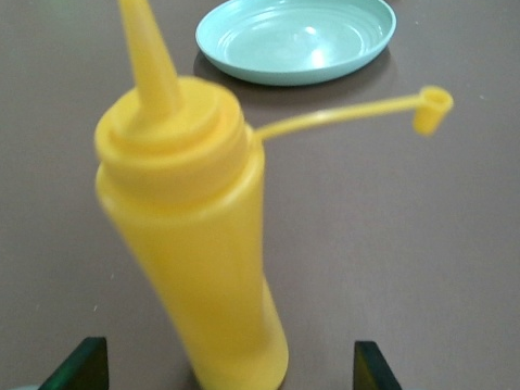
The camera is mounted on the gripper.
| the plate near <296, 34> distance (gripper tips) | 0.365 metres |
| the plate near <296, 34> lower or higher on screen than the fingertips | higher |
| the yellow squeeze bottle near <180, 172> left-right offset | 0.007 metres to the left |
